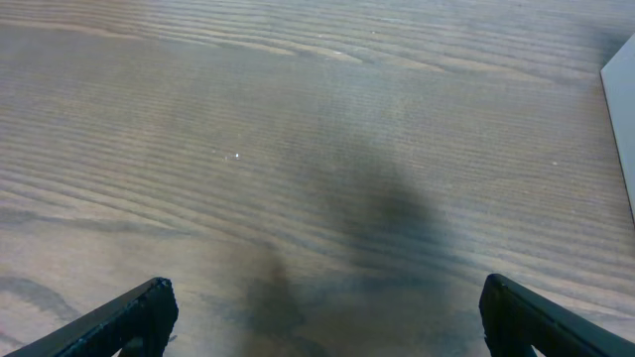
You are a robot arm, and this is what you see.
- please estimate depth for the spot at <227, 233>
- about 0.204 m
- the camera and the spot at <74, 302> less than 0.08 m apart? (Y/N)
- N
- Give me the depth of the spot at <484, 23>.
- about 0.307 m
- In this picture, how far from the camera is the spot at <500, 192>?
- about 0.212 m
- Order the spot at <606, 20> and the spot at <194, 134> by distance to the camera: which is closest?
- the spot at <194, 134>
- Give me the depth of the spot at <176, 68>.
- about 0.288 m
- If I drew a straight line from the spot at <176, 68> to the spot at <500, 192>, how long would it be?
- about 0.282 m
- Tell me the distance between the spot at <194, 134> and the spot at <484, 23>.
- about 0.286 m
